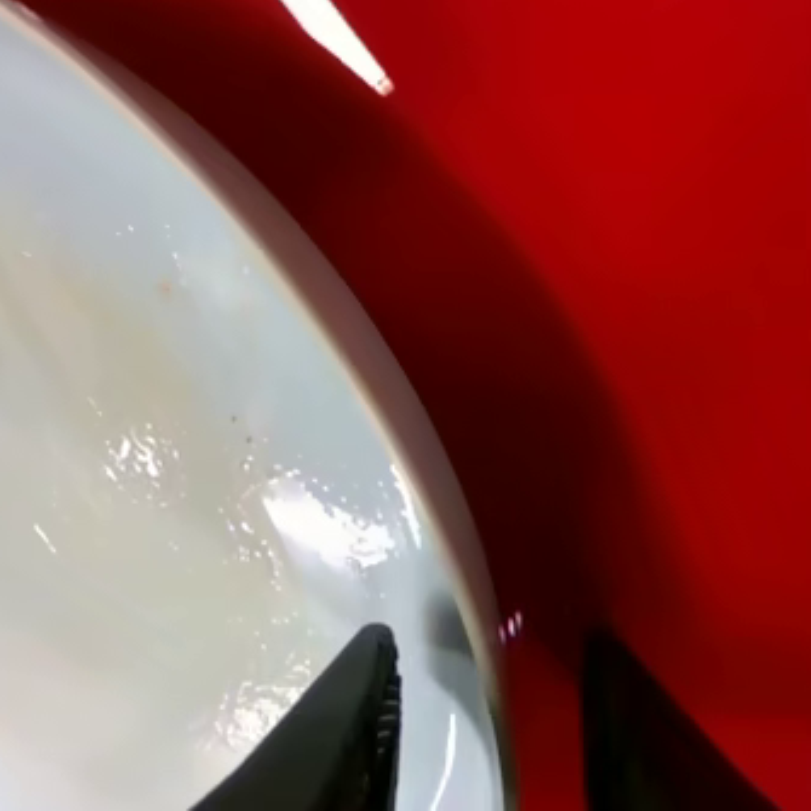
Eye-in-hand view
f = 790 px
Along the approach axis only, how far from the fingertips to the plate at [39, 424], in cm? Format: JSON -> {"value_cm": 3.1}
Gripper-to-plate at [39, 424] alignment offset, please. Give it in cm. Format: JSON Use signs: + is right and up. -> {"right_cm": -6.7, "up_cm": 1.5}
